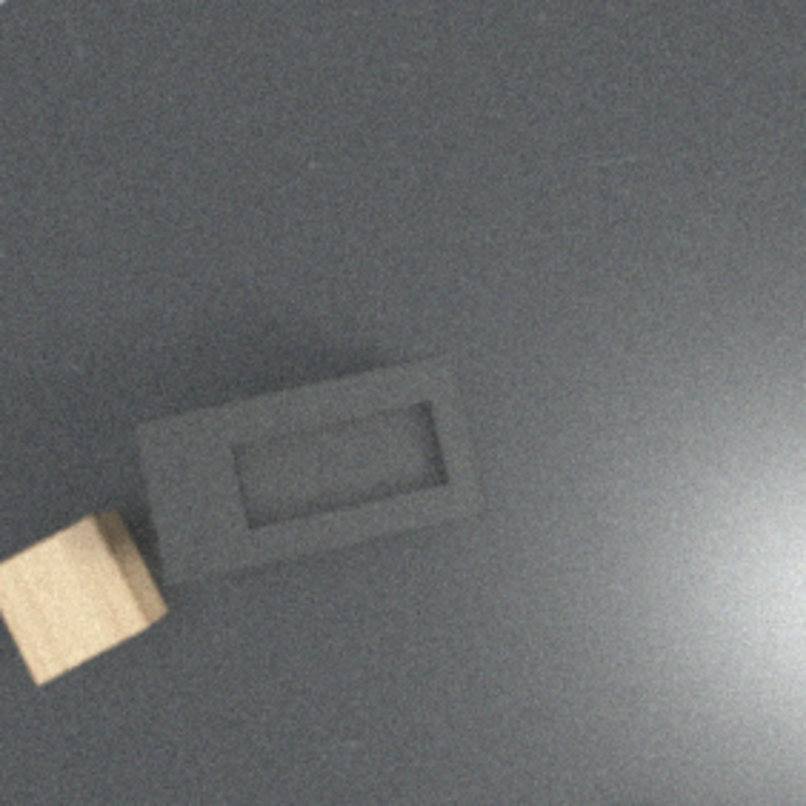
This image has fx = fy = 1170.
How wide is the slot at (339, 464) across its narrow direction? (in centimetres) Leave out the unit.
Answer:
1.9
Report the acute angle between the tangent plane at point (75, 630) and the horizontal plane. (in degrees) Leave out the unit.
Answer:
0
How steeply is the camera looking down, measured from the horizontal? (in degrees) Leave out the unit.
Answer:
86
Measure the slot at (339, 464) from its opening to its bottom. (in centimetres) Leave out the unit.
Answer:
0.5
